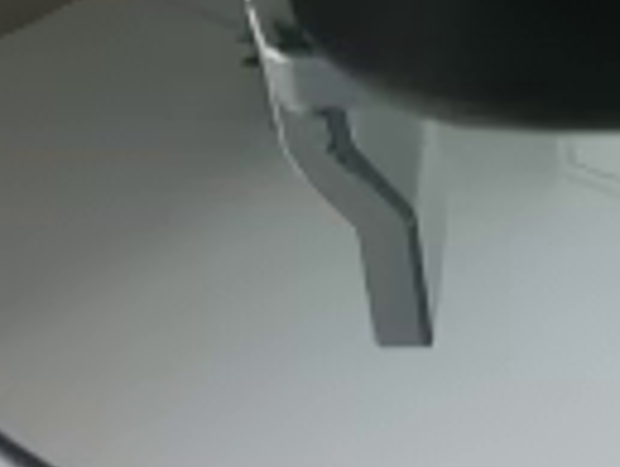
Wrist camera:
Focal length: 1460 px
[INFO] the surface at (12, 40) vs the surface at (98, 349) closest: The surface at (98, 349).
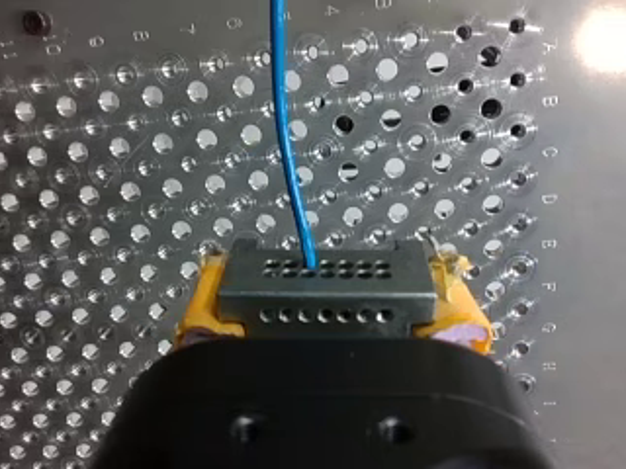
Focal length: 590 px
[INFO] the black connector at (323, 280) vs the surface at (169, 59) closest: The black connector at (323, 280).
